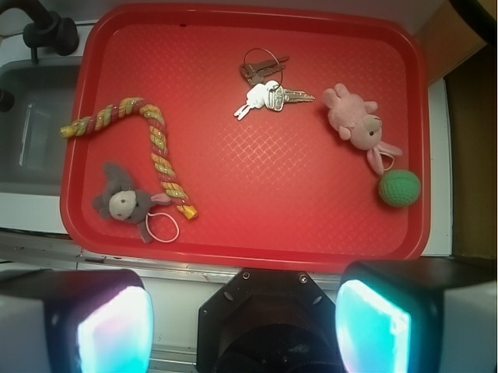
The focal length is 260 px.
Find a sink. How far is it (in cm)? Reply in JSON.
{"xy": [27, 123], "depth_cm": 31.3}
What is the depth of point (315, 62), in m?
0.303
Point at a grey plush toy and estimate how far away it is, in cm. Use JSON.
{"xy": [120, 202], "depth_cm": 25.0}
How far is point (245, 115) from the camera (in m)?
0.297
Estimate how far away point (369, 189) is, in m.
0.286
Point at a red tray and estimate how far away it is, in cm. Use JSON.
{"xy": [233, 234], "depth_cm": 28.5}
